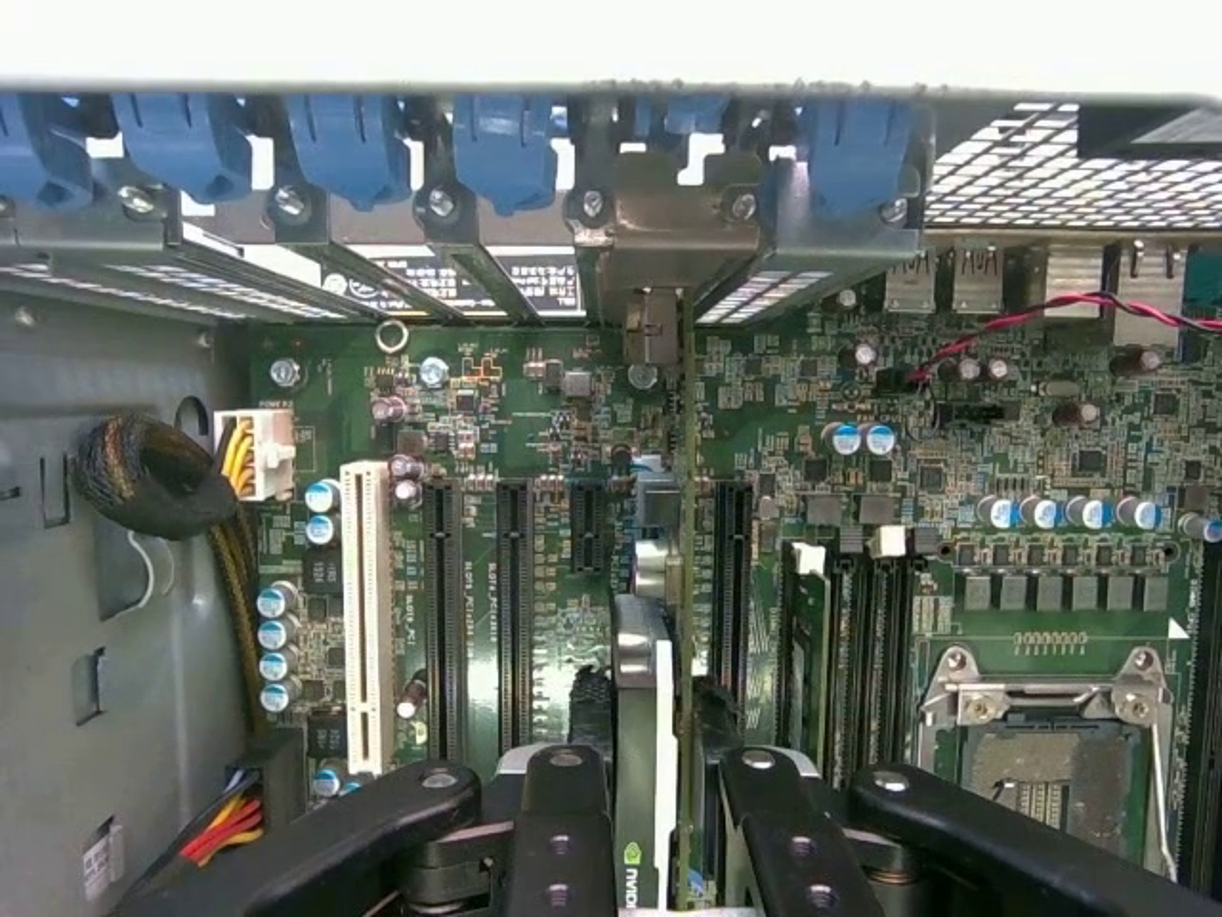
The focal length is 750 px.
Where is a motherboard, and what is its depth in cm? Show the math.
Position in the image: (948, 572)
Edges: (297, 498), (1202, 582)
Apparent span = sqrt((1202 - 297)**2 + (582 - 498)**2) = 909 px
Real span ~ 26.3 cm
Depth = focal length * real span / apparent span = 750 * 26.3 / 909 = 21.7 cm
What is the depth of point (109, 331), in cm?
16.1
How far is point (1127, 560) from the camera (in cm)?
21.7
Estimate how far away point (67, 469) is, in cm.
15.0
